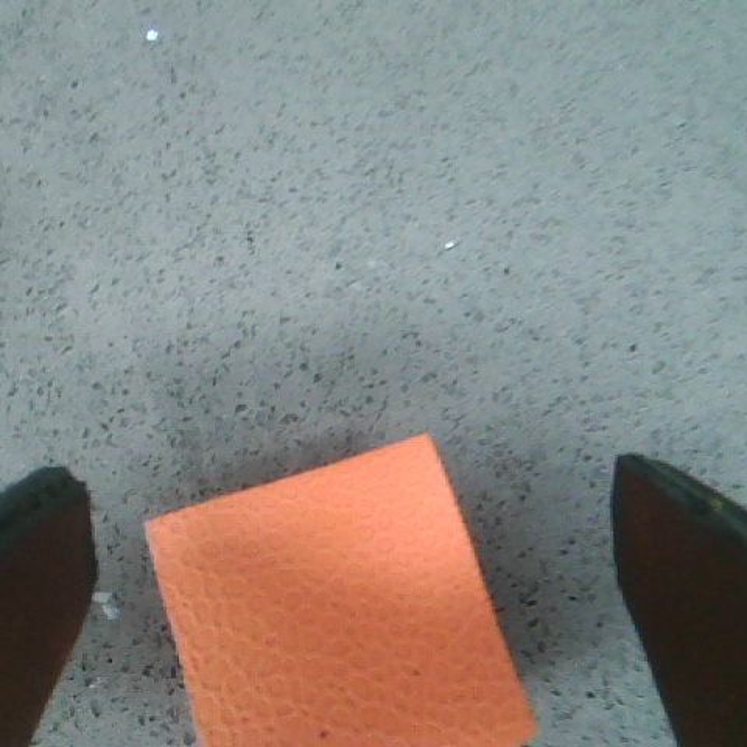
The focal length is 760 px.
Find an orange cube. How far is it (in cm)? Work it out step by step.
Position in the image: (333, 618)
Edge pixels: (186, 677), (484, 585)
Size in pixels = √((484 − 186)² + (677 − 585)²) = 312 px
Physical size ≈ 5.7 cm
Distance from the camera = focal length × physical size ÷ size in pixels = 760 × 5.7 ÷ 312 = 13.9 cm
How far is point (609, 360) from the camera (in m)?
0.237
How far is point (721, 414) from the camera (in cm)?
23.4
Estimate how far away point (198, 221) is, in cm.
24.2
